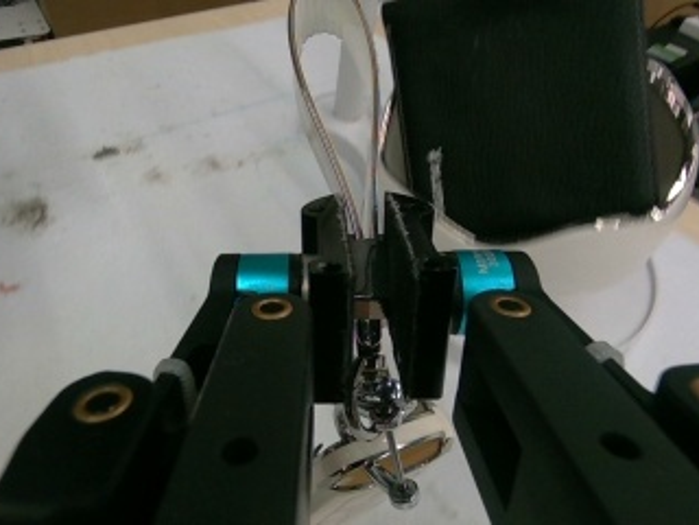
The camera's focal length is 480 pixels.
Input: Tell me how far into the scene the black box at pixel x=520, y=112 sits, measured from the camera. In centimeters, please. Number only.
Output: 19.7
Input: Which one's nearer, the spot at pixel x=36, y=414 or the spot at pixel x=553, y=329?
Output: spot at pixel x=553, y=329
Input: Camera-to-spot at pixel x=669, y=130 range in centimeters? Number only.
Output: 19.1
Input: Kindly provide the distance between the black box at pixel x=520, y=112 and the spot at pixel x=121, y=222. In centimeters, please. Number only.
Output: 21.8
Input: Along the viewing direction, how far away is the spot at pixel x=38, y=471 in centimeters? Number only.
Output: 4.6
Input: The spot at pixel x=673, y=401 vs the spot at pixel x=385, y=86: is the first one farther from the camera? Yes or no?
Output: no
